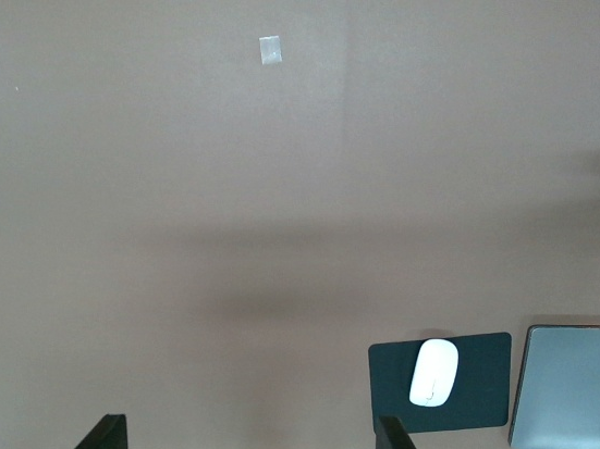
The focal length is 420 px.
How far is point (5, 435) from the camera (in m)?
0.706
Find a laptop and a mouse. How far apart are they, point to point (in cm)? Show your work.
Laptop: at (570, 402), depth ≈ 62.3 cm
Mouse: at (439, 358), depth ≈ 60.3 cm
Difference across the image ≈ 21.6 cm
Depth difference = 62.3 - 60.3 = 2.0 cm
Distance = √(difference across the image² + depth difference²) = √(21.6² + 2.0²) = 21.7 cm
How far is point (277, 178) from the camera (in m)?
0.557
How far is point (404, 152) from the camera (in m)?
0.539
